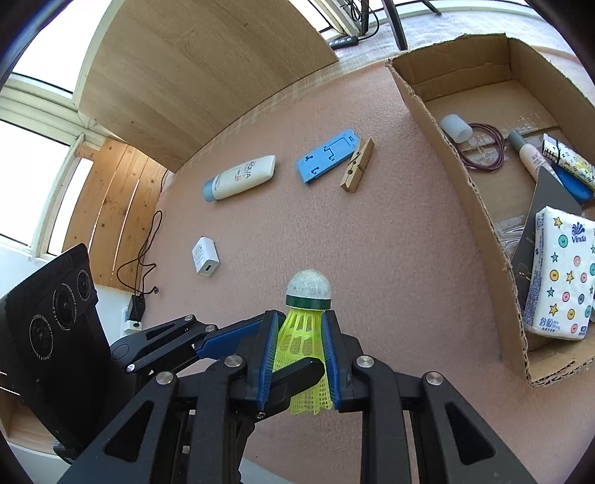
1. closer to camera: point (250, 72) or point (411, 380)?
Point (411, 380)
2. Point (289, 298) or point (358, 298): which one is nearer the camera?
Point (289, 298)
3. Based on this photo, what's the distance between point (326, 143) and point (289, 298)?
7.5 inches
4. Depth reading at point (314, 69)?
11.9 inches
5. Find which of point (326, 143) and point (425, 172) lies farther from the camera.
Point (326, 143)
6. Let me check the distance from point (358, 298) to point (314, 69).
15.1 inches
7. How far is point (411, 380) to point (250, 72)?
18.6 inches
